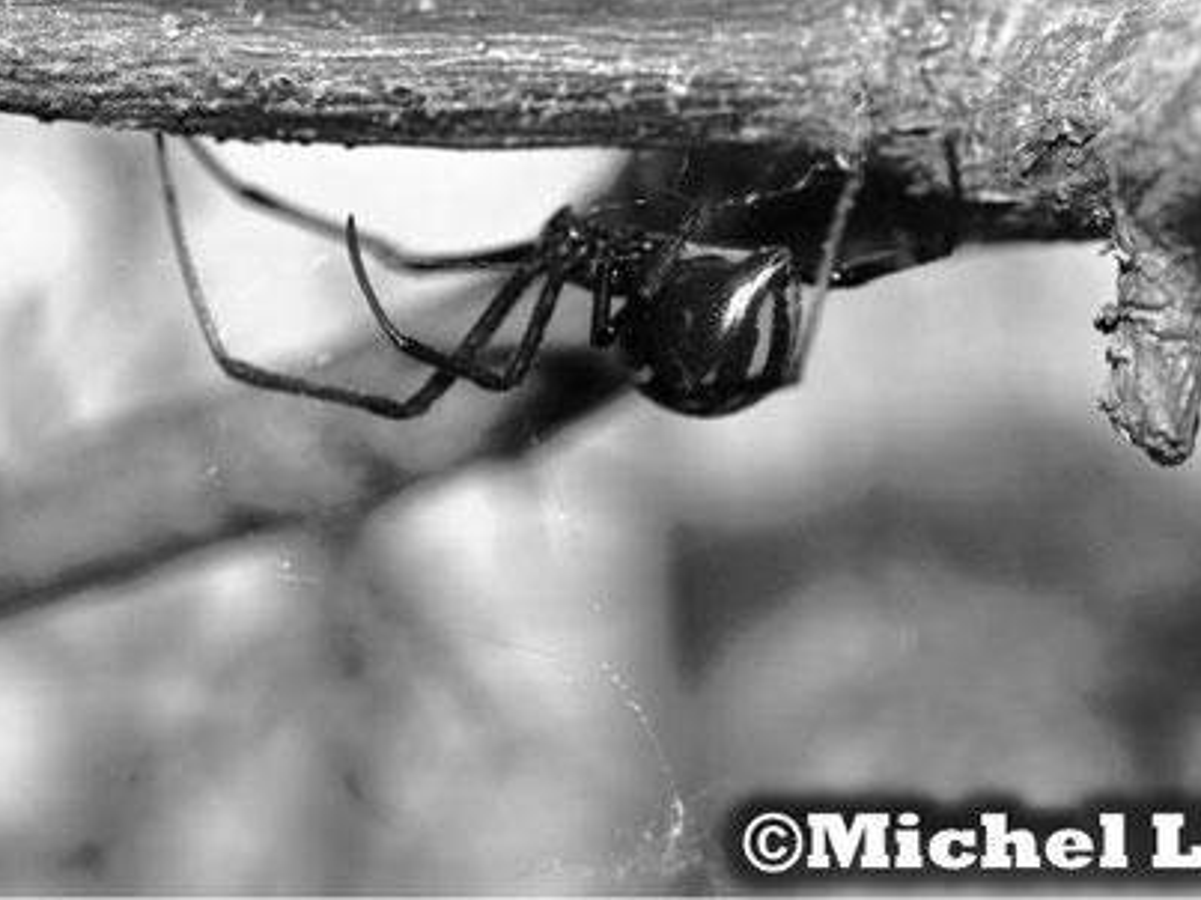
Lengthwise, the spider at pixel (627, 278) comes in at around 31 millimetres.
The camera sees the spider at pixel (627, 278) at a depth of 120 millimetres.
